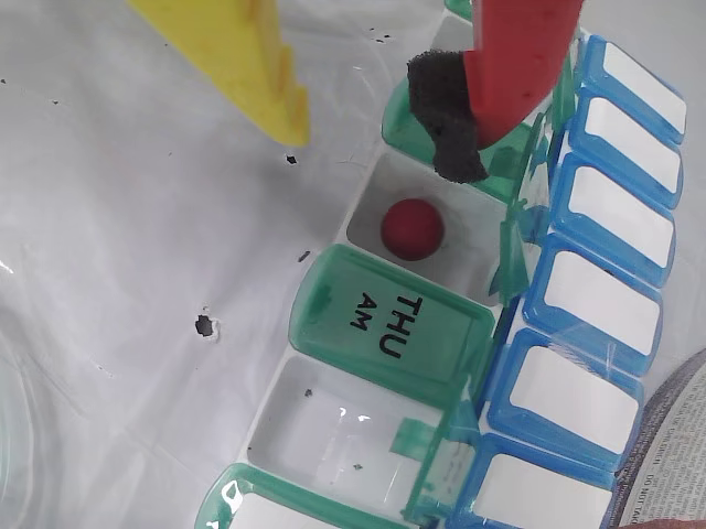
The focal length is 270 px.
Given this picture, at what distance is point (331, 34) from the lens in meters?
0.174

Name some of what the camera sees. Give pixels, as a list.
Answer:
- pill organiser (374,321)
